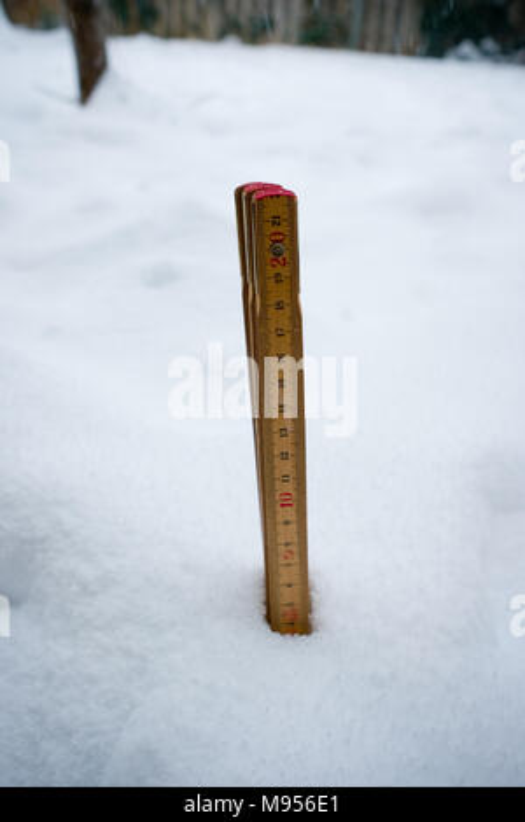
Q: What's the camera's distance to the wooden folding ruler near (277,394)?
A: around 9.9 inches
